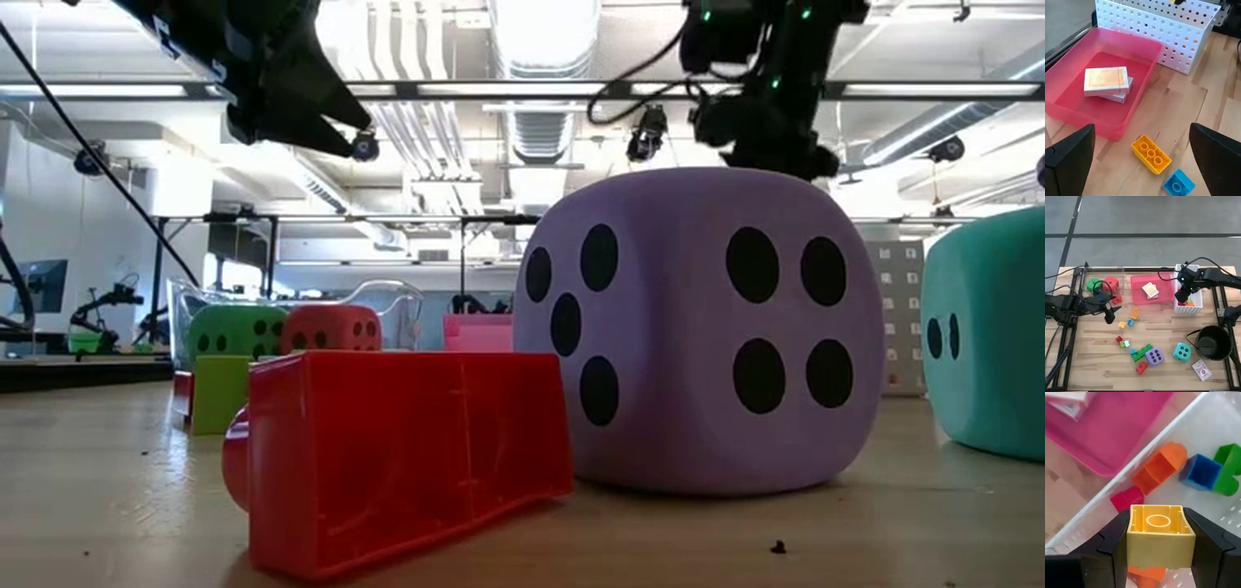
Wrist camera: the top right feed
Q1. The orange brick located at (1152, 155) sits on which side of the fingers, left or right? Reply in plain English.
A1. I'm going with right.

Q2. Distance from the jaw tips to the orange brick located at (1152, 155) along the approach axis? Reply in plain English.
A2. The orange brick located at (1152, 155) is 0.148 m ahead.

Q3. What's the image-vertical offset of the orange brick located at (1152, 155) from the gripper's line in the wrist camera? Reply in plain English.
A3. Estimate: 0.132 m down.

